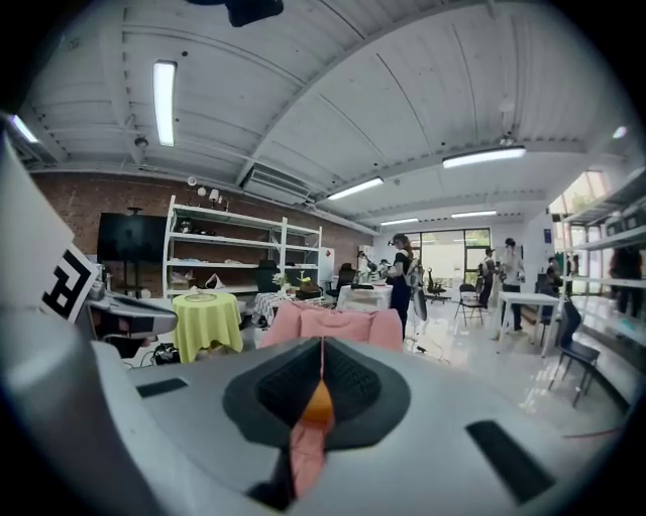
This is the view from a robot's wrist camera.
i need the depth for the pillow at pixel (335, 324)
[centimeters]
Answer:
72.5
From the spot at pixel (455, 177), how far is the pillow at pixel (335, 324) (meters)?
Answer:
3.527
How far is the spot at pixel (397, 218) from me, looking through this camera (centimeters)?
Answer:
450.0
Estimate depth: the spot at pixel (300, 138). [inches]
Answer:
72.0
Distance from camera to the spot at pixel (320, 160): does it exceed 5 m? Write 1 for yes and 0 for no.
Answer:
0
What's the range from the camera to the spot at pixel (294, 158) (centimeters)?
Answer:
229.3
